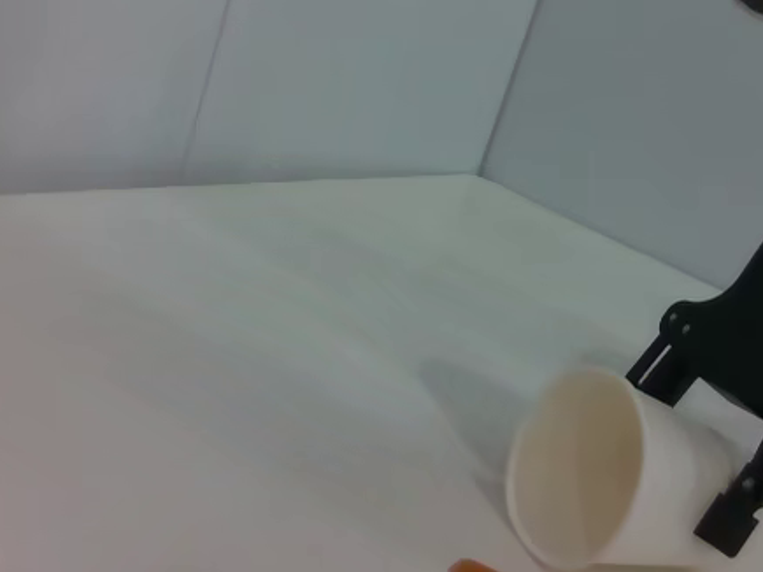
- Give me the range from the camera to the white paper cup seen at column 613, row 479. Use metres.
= 0.400
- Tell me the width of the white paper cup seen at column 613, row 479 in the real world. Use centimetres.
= 8.2
